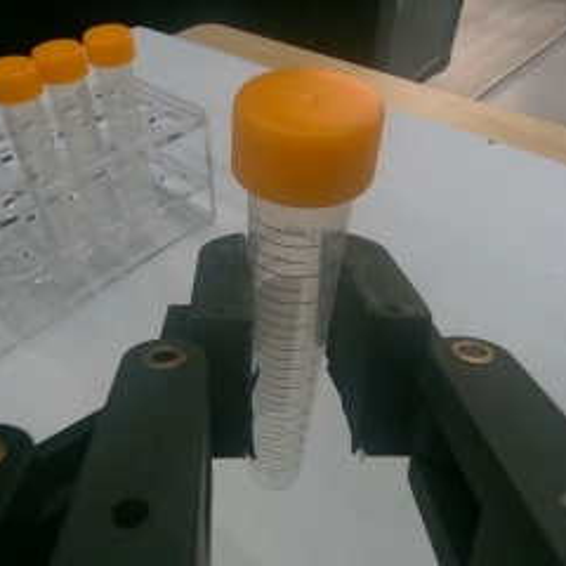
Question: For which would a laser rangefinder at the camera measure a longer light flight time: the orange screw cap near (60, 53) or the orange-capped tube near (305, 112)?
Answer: the orange screw cap

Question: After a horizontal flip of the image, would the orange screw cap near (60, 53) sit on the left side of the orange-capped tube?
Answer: no

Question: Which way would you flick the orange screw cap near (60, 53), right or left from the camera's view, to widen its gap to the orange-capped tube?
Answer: left

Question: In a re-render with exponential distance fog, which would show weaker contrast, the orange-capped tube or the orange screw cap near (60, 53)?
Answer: the orange screw cap

